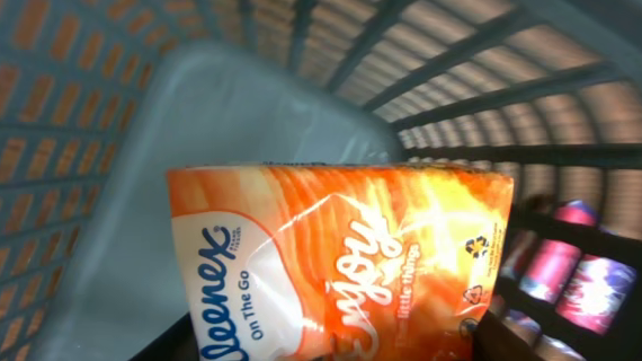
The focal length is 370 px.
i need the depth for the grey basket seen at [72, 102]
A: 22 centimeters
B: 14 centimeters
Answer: A
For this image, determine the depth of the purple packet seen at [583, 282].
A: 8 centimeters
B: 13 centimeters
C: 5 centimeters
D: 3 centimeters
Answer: B
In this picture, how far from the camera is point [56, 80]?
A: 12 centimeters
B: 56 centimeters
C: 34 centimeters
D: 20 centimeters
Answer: D
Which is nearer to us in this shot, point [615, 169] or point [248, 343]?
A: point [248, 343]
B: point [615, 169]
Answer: A
